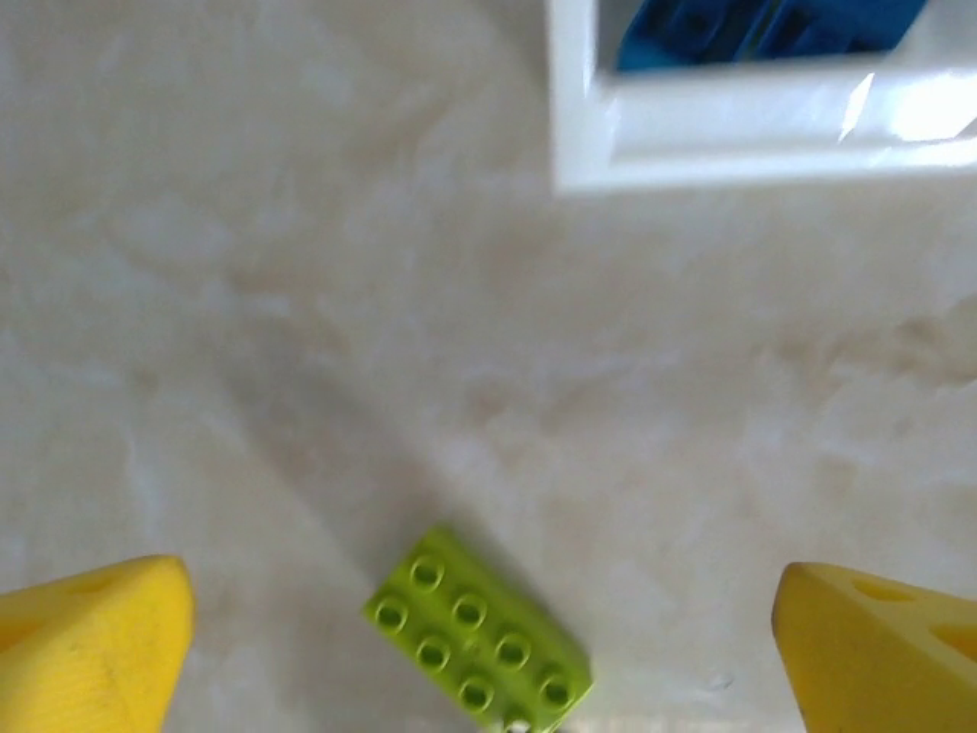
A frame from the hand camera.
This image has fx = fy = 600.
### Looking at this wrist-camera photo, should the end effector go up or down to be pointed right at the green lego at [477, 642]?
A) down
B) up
A

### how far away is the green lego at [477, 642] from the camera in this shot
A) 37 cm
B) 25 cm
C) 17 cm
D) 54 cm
C

